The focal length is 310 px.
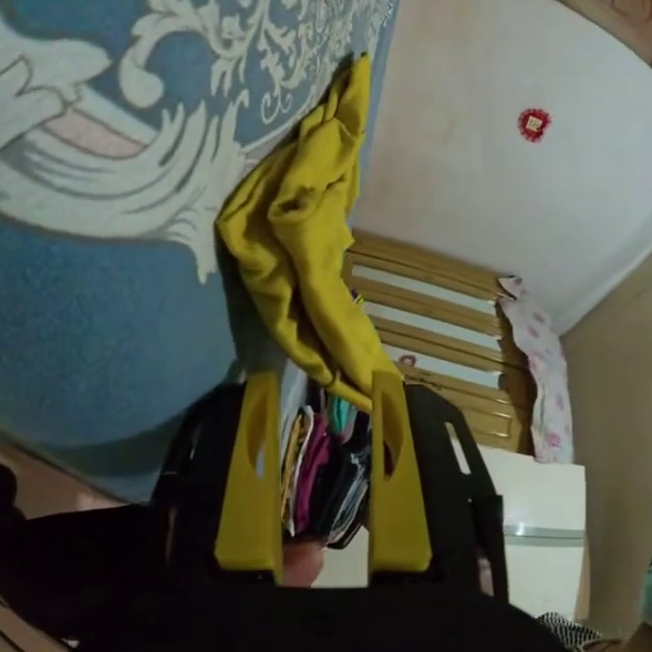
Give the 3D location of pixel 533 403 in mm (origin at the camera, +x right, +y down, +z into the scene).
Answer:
(2361, 782, 3008)

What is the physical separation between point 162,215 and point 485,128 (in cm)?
365.8

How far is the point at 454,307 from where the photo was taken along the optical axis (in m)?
3.68

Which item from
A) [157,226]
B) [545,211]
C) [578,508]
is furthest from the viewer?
[545,211]

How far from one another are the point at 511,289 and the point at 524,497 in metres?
2.71

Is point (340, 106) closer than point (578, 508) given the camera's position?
Yes

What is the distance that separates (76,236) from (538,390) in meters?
3.69

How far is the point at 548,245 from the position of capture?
3392 millimetres

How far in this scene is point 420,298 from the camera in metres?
3.71

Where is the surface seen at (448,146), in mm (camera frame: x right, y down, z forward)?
(1285, -1961, 2961)

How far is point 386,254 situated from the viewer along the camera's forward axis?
4.02 m

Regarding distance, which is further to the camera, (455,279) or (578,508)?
(455,279)

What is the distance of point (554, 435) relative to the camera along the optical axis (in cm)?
263.9

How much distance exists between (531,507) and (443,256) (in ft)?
10.65

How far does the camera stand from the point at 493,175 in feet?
9.94

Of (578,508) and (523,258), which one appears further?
(523,258)

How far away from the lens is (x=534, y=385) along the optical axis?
3143mm

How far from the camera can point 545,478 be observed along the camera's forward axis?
240.9cm

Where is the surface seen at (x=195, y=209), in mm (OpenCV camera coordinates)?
(-69, -65, 157)

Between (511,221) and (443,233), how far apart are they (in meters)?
0.88

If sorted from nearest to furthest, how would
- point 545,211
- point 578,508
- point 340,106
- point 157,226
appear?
point 157,226 → point 340,106 → point 578,508 → point 545,211

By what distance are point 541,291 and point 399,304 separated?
2.31 metres

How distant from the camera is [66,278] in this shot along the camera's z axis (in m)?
0.09
